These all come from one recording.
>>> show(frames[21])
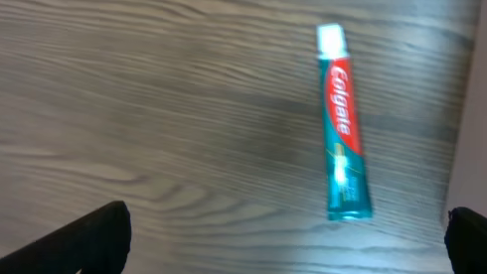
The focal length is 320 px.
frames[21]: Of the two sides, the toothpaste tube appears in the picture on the right.
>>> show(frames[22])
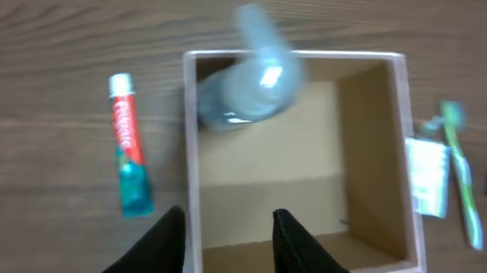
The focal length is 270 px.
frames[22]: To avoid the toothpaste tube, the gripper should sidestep right.
